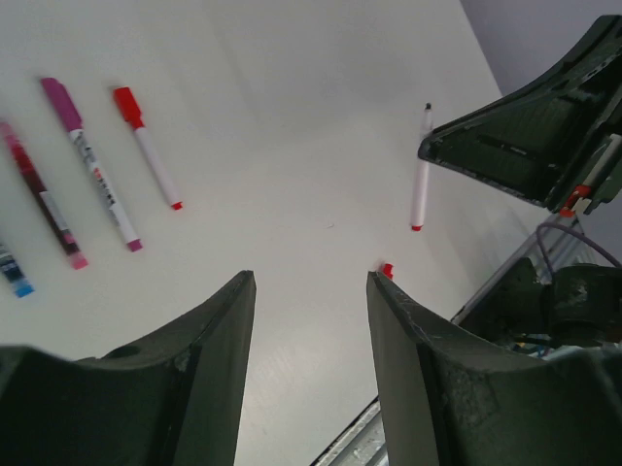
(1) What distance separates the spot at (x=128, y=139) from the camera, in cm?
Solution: 30.6 centimetres
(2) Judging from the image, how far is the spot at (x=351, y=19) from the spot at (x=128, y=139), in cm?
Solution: 32.4 centimetres
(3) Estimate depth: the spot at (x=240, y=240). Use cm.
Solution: 34.1 centimetres
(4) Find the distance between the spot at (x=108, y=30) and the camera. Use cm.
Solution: 31.3 centimetres
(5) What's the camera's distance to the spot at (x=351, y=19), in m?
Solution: 0.474 metres
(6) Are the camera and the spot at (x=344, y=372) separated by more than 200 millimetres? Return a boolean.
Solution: true
